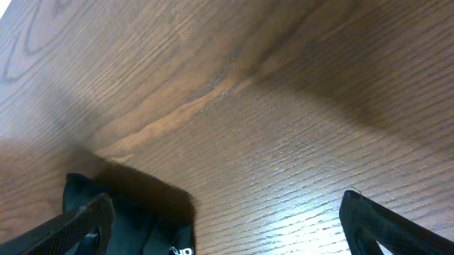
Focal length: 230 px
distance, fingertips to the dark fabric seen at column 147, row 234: 6.1 inches
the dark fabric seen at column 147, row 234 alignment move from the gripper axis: left: 2.9 inches, then down: 4.4 inches
